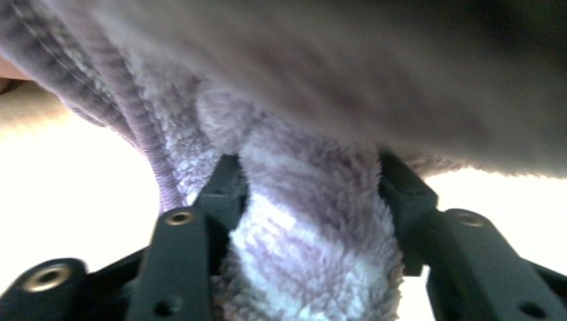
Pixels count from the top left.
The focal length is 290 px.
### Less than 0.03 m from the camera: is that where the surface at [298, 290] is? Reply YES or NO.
NO.

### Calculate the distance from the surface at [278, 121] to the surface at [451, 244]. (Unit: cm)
Measured in 3D, the distance from the surface at [278, 121] to the surface at [451, 244] is 5.6 cm.

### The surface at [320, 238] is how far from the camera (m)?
Seen from the camera, the surface at [320, 238] lies at a depth of 0.070 m.

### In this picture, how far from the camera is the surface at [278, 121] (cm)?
The distance between the lens and the surface at [278, 121] is 9.1 cm.

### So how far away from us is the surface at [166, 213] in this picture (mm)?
From the lens, the surface at [166, 213] is about 73 mm away.

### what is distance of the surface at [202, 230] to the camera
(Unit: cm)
The surface at [202, 230] appears at a camera distance of 6.7 cm.

